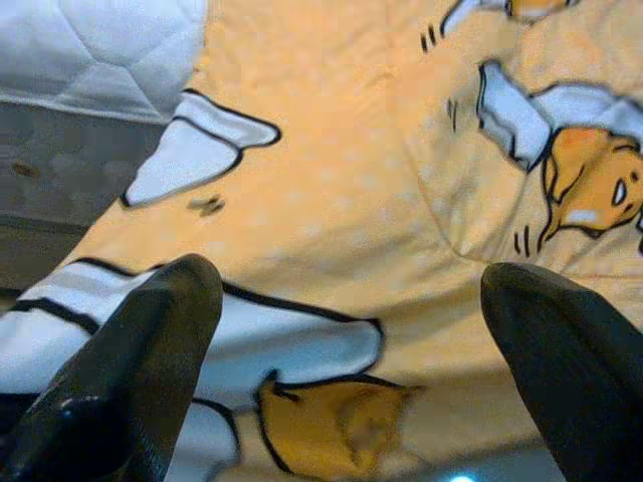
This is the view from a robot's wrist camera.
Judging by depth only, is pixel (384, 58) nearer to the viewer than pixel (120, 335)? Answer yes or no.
no
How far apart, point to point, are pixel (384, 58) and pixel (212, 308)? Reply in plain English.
It comes to 34.7 cm.
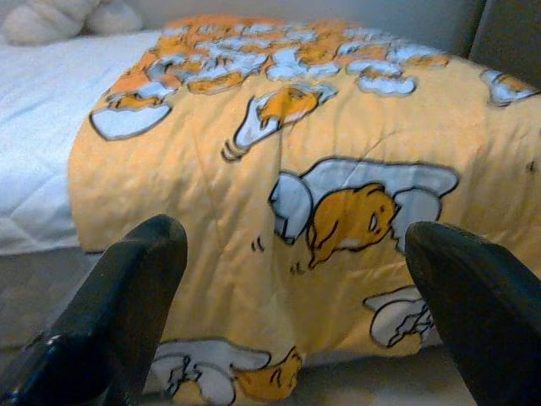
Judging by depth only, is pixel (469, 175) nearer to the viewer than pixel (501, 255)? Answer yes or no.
no
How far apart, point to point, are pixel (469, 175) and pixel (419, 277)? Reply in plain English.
It comes to 50.7 cm.
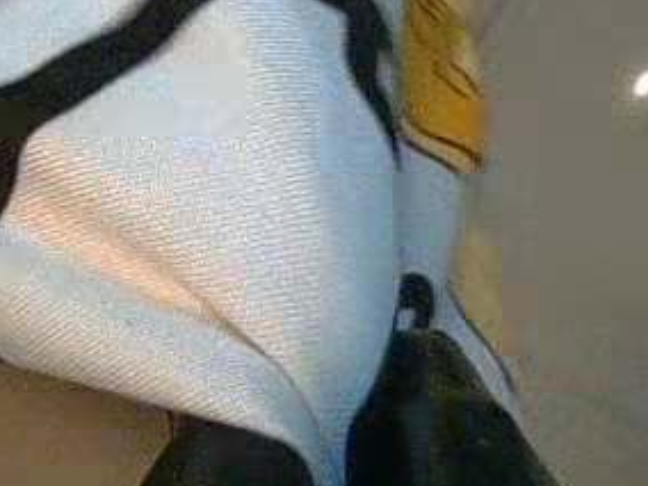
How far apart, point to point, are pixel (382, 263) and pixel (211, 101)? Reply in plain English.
It comes to 2.1 cm.
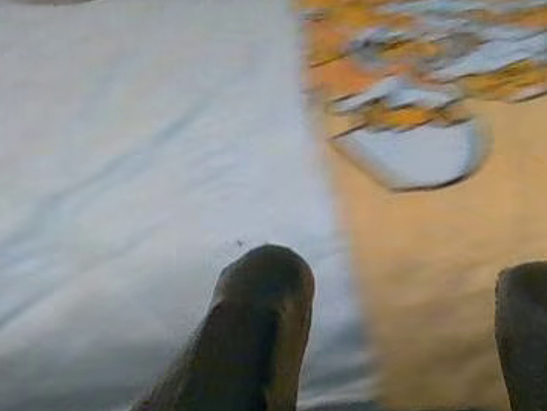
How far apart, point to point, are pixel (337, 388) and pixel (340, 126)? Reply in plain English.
It comes to 27.0 cm.
